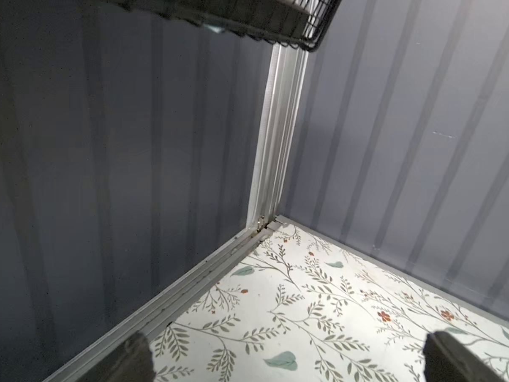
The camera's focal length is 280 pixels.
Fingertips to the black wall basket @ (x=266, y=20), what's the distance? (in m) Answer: 0.120
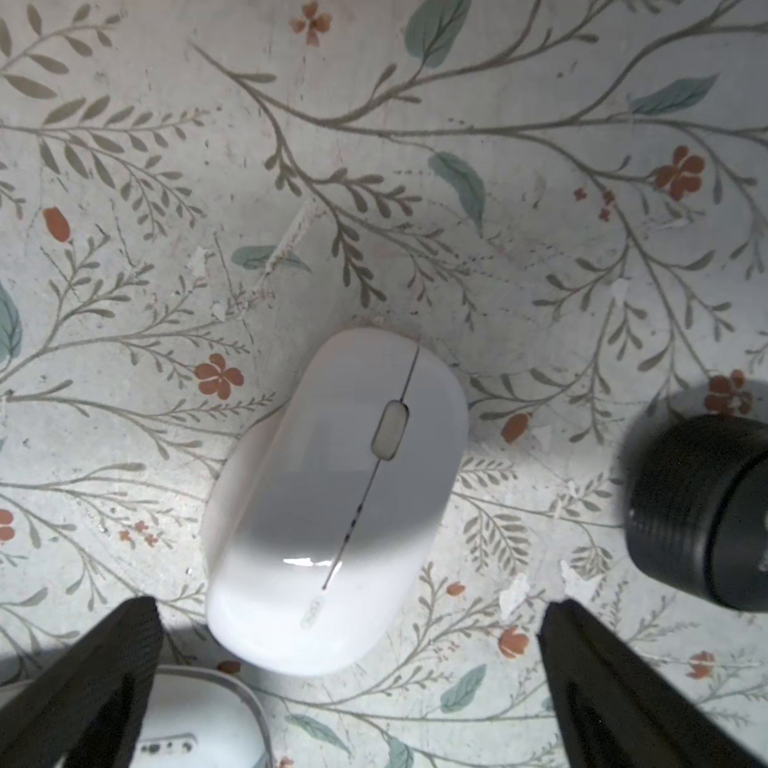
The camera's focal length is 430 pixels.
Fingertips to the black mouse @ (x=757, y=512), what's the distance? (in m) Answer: 0.129
